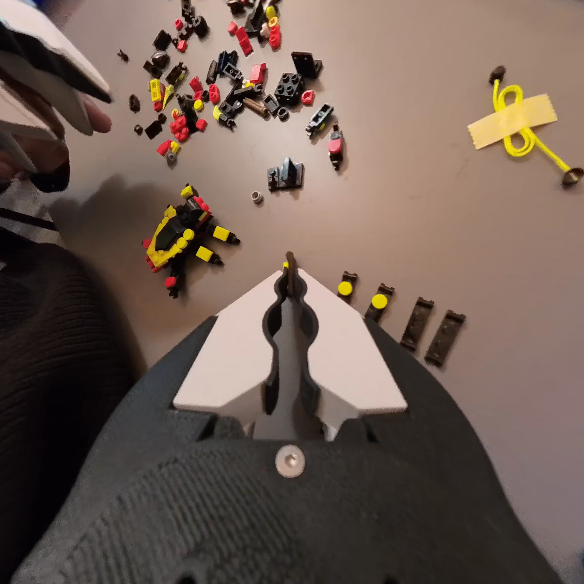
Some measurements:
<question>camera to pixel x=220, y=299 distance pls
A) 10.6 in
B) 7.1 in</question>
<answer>B) 7.1 in</answer>
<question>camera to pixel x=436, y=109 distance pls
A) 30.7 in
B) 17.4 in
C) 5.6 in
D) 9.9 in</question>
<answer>C) 5.6 in</answer>
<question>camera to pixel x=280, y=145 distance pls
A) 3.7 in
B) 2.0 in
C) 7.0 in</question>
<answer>C) 7.0 in</answer>
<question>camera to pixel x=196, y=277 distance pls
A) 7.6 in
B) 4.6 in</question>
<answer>A) 7.6 in</answer>
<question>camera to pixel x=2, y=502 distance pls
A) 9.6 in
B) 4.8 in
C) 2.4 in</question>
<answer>B) 4.8 in</answer>
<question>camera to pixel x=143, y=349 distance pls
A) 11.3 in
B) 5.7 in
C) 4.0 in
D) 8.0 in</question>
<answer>D) 8.0 in</answer>
